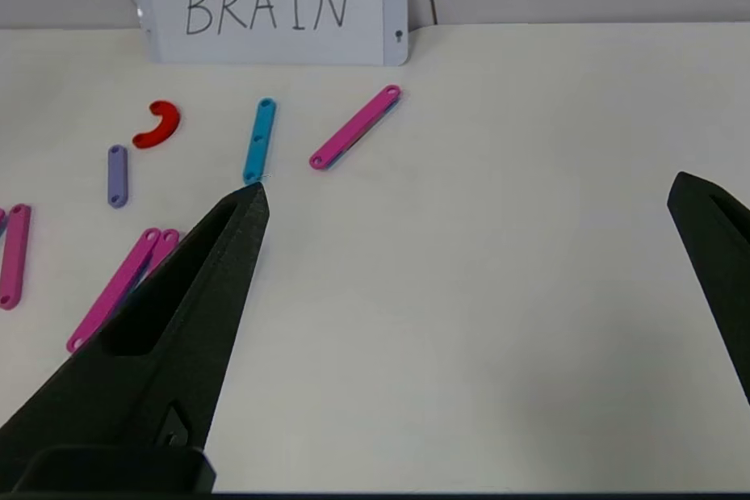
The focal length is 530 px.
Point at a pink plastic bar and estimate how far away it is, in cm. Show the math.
Pixel: (372, 111)
Edges: (313, 168), (399, 87)
Size in the image = sqrt((399 - 313)**2 + (168 - 87)**2) = 118 px
Real size ~ 12.7 cm
Distance = focal length * real size / size in the image = 530 * 12.7 / 118 = 57.0 cm
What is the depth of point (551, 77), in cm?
55.8
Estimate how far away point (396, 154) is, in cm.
53.0
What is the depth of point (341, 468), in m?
0.379
